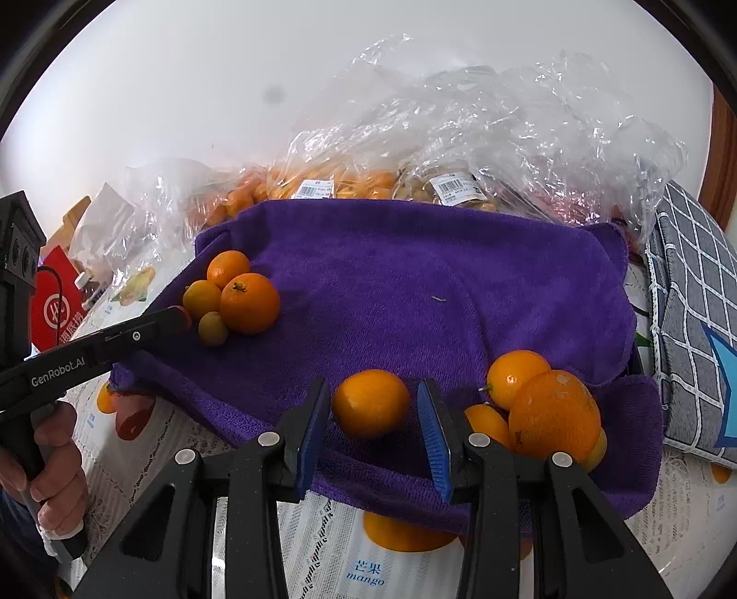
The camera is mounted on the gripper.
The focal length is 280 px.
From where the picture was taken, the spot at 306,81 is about twenty-eight centimetres away.
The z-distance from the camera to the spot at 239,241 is twenty-four centimetres.
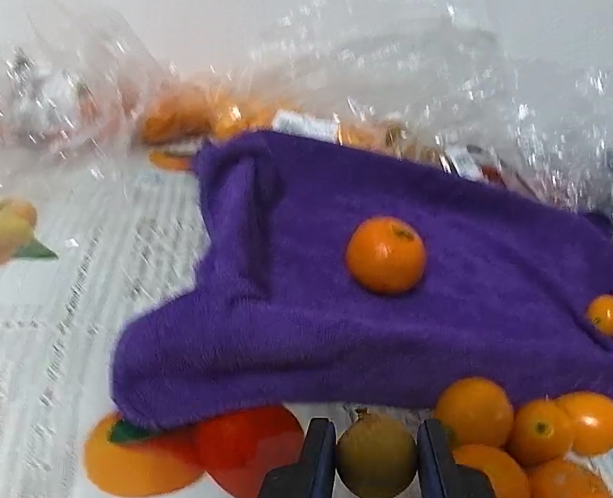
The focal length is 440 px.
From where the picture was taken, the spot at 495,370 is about seventeen centimetres away.
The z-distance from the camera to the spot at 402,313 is twenty-two centimetres.
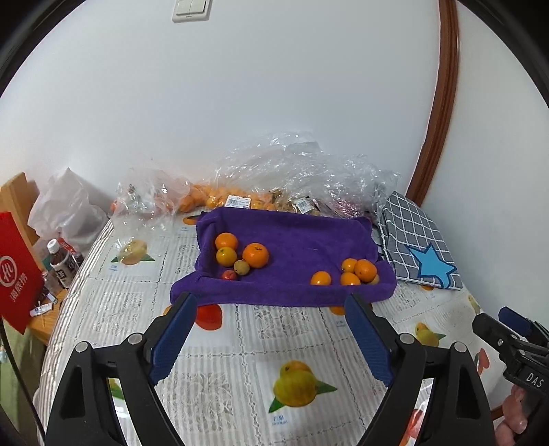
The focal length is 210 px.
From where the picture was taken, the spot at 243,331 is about twenty-six centimetres away.
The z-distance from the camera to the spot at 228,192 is forty-nine centimetres.
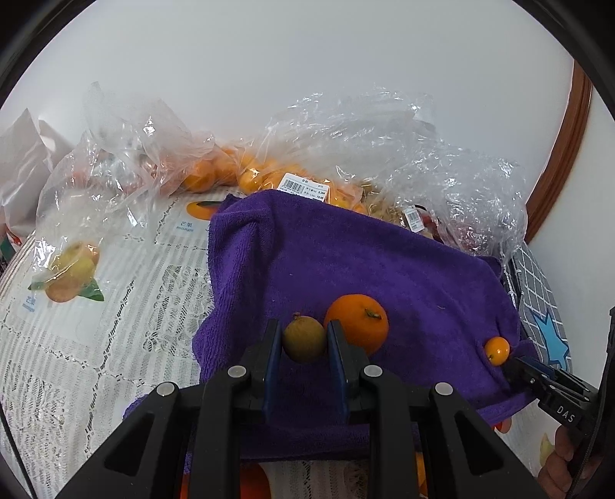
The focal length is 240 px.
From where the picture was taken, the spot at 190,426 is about six centimetres away.
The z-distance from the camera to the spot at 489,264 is twenty-eight centimetres.
